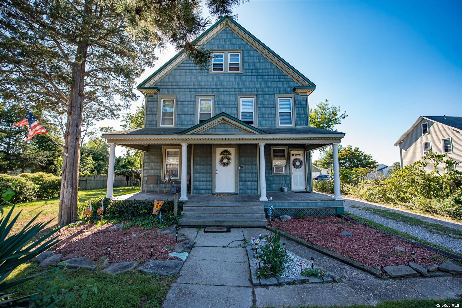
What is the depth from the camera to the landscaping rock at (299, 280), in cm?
343.0
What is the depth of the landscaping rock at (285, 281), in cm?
341.8
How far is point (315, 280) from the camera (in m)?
3.45
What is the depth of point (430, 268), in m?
3.81
